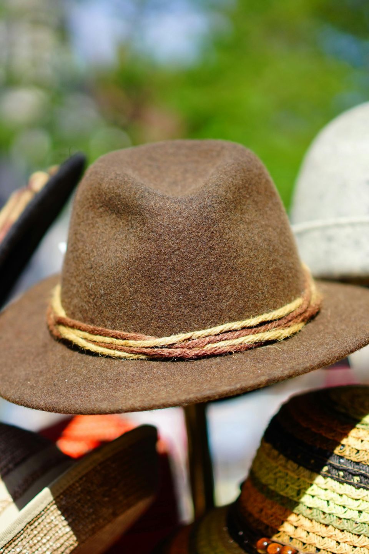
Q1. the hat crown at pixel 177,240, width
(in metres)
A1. That'd be about 0.155 meters.

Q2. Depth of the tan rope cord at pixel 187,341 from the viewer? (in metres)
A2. About 0.490 meters.

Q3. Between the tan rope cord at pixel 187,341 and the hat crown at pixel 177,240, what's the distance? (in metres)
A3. My estimate is 0.068 meters.

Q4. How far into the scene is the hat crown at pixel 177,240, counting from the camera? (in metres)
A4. I'd say 0.490 meters.

